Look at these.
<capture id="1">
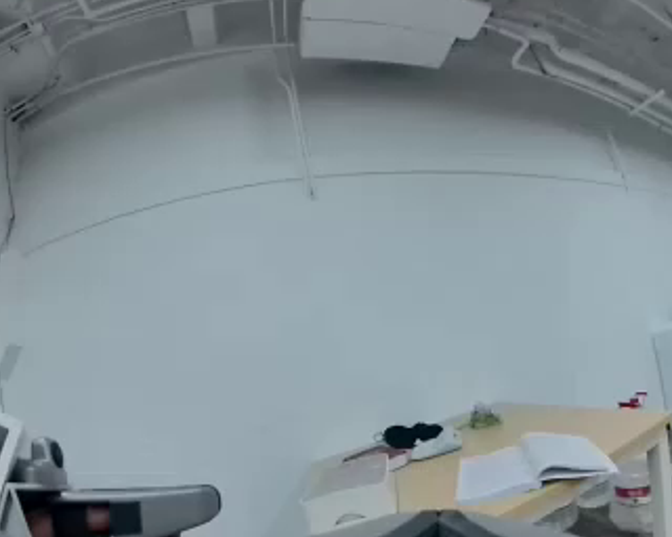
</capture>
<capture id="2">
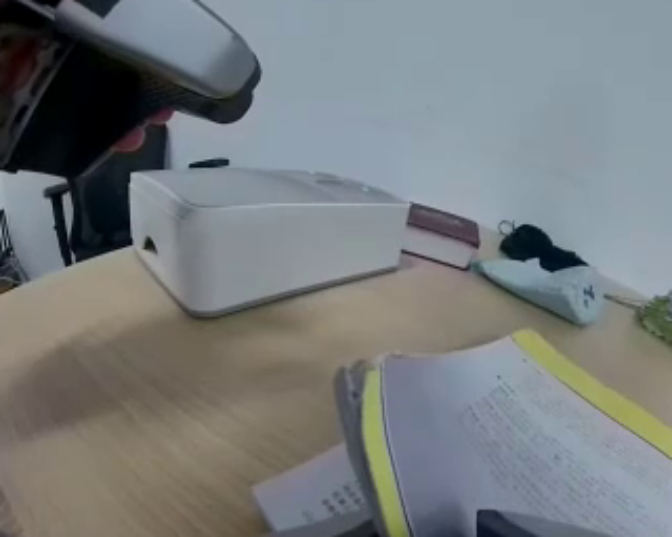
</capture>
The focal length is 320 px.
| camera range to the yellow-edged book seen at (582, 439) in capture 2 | 0.4ft |
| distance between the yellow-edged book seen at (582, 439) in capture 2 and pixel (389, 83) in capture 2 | 3.5ft |
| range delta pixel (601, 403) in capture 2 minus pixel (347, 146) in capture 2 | -3.0ft |
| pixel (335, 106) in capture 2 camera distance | 3.6ft |
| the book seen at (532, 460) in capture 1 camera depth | 1.7ft |
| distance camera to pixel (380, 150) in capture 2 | 3.4ft |
